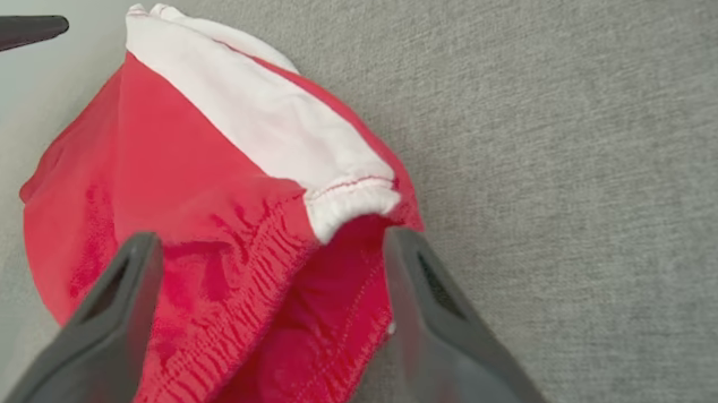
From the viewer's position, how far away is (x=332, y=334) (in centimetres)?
15.9

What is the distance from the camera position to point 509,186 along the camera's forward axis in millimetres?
177

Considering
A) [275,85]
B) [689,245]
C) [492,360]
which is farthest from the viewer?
[275,85]

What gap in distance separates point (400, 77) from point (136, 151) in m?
0.128

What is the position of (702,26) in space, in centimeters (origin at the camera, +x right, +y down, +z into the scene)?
(9.0, -4.6, 16.5)

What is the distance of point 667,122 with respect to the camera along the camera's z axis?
16.0 centimetres

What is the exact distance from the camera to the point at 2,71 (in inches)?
38.04

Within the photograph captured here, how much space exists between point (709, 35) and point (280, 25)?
0.183m

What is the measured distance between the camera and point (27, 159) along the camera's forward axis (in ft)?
1.464

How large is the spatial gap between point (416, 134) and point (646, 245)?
0.080 m

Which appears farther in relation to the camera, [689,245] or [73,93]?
[73,93]

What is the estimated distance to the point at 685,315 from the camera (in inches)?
5.59

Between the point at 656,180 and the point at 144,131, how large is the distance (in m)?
0.206

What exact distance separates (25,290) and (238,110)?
0.759 ft

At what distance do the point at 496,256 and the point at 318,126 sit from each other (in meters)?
0.069

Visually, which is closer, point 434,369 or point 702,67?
point 434,369

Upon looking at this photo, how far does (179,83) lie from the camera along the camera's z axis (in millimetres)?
258

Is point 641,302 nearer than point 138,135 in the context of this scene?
Yes

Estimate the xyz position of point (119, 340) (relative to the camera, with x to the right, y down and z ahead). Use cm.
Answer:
(-3.5, 2.1, 7.8)

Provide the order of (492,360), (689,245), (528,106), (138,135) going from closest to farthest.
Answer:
(492,360), (689,245), (528,106), (138,135)

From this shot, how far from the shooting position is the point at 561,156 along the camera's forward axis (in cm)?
17.2

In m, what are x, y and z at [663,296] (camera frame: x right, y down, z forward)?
(0.070, 0.022, 0.146)

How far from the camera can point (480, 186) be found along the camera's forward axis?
182 millimetres
